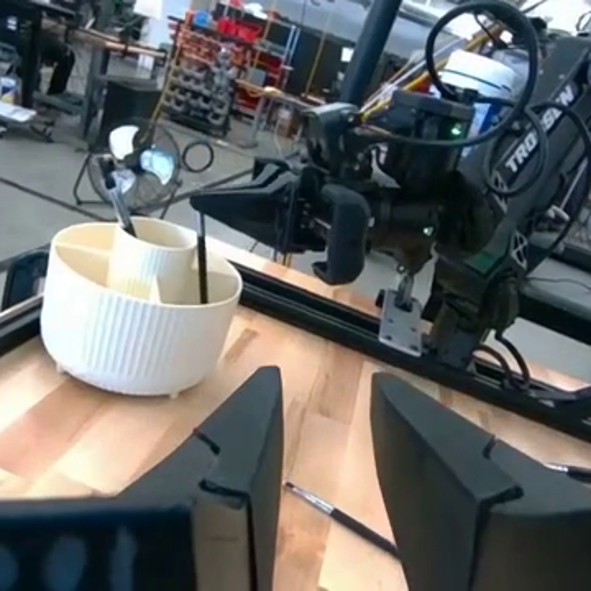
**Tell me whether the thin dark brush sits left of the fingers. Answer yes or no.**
Yes.

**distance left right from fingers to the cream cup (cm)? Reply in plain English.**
10.8 cm left, approximately.

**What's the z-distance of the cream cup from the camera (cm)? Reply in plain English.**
The cream cup sits about 35.7 cm away.

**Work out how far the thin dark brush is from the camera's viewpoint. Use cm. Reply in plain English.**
42.4 cm from the camera.

